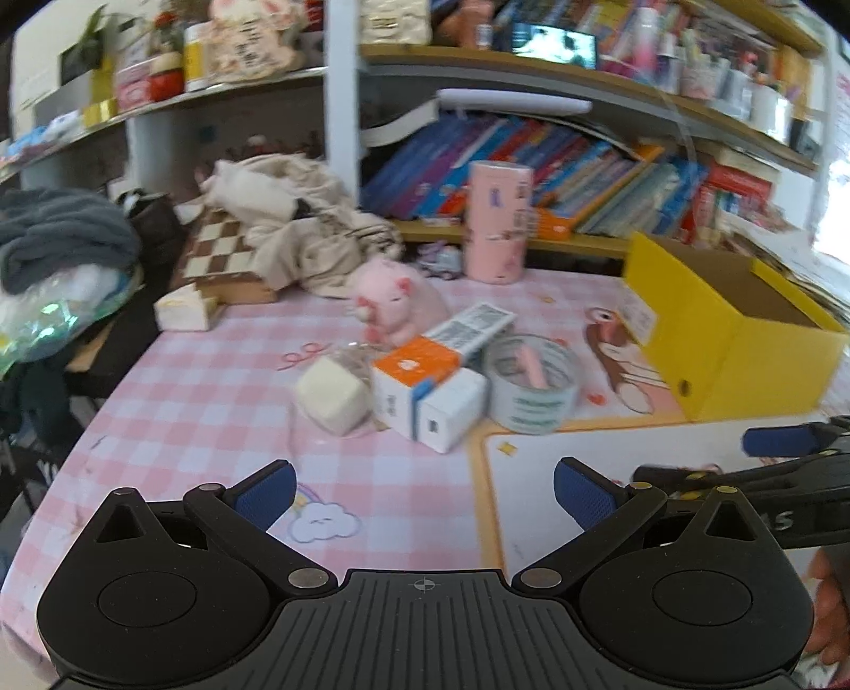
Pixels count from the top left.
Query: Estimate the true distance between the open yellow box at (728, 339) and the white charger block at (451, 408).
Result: roughly 24 cm
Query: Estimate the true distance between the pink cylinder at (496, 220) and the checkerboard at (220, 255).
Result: roughly 36 cm
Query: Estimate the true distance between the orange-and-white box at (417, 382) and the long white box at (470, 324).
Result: roughly 9 cm
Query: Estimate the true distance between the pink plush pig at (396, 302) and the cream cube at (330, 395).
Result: roughly 10 cm
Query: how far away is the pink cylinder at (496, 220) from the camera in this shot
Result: roughly 49 cm
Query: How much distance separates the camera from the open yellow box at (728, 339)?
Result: roughly 27 cm
